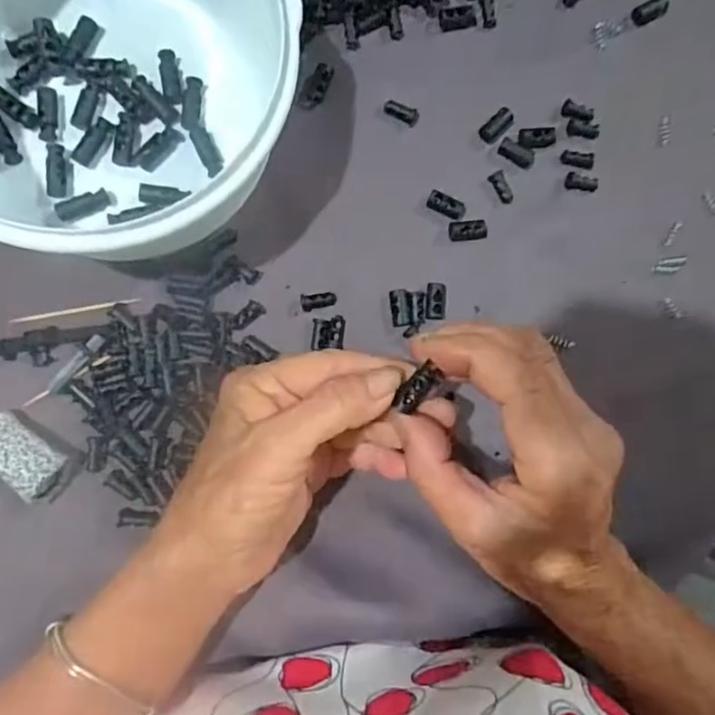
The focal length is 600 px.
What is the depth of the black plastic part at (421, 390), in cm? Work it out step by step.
Opposite edges: (437, 367), (397, 410)
Actual span: about 2.4 cm
Span in the image = sqrt((437 - 397)^2 + (410 - 367)^2) = 59 px
Distance = focal length * actual span / span in the image = 600 * 2.4 / 59 = 24.4 cm
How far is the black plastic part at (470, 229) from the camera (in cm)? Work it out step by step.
Opposite edges: (448, 232), (487, 229)
Actual span: about 2.1 cm
Span in the image = sqrt((487 - 448)^2 + (232 - 229)^2) = 39 px
Distance = focal length * actual span / span in the image = 600 * 2.1 / 39 = 32.3 cm
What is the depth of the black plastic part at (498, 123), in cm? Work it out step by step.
Opposite edges: (482, 140), (511, 110)
Actual span: about 2.2 cm
Span in the image = sqrt((511 - 482)^2 + (140 - 110)^2) = 42 px
Distance = focal length * actual span / span in the image = 600 * 2.2 / 42 = 31.4 cm
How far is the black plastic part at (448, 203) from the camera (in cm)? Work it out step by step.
Opposite edges: (428, 196), (464, 214)
Actual span: about 2.1 cm
Span in the image = sqrt((464 - 428)^2 + (214 - 196)^2) = 40 px
Distance = focal length * actual span / span in the image = 600 * 2.1 / 40 = 31.5 cm
